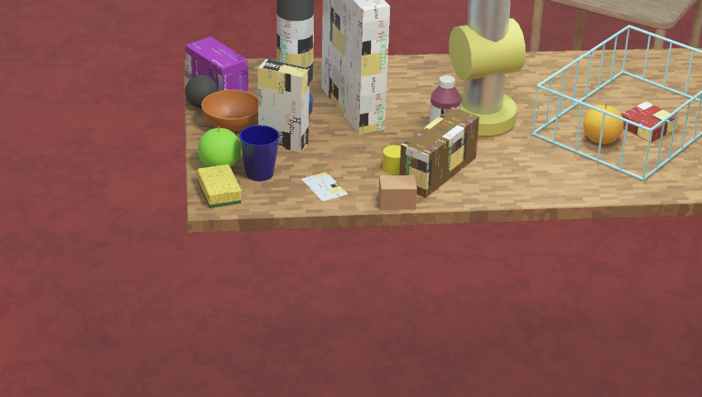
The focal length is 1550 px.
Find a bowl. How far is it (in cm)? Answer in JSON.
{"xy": [231, 109], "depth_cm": 310.4}
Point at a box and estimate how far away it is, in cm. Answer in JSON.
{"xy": [285, 102], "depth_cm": 294.8}
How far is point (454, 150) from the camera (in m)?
2.906
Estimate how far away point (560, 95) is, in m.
2.985
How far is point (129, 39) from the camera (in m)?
5.212
